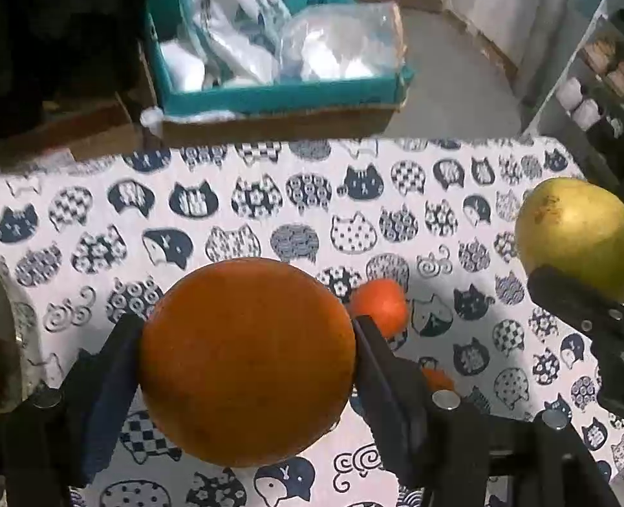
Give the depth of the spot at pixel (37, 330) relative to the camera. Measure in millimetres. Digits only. 220
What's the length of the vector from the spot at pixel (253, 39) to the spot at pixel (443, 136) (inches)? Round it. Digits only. 30
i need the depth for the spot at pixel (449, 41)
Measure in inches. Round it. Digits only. 58
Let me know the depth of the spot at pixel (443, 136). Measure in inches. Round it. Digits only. 42
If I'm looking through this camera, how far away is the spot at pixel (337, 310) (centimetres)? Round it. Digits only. 11
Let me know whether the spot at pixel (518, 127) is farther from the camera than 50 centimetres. Yes
